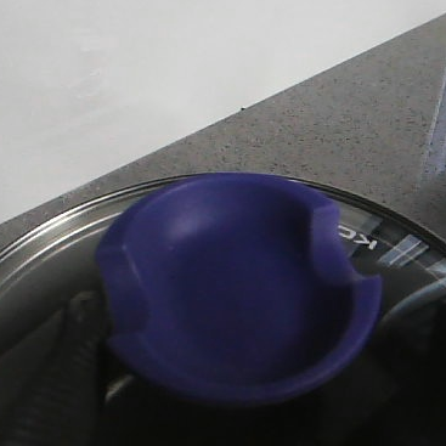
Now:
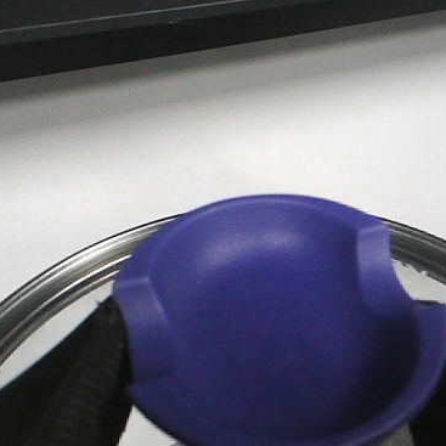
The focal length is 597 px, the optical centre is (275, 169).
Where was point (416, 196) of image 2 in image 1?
out of view
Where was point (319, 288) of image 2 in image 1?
moved
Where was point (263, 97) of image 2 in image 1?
out of view
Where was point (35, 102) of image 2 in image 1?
out of view
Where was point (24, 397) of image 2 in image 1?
on the gripper
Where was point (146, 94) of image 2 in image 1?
out of view
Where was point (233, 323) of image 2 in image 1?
moved
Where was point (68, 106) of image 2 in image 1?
out of view
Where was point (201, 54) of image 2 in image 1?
out of view
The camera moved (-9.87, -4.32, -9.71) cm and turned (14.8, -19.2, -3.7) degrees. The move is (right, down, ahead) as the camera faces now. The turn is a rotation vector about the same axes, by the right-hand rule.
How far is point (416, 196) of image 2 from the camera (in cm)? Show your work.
Match in image 1: out of view, so can't triangulate
Depth by eye ~ 48.5 cm
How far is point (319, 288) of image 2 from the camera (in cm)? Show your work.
Match in image 1: it moved, so can't triangulate
Depth by eye ~ 12.1 cm
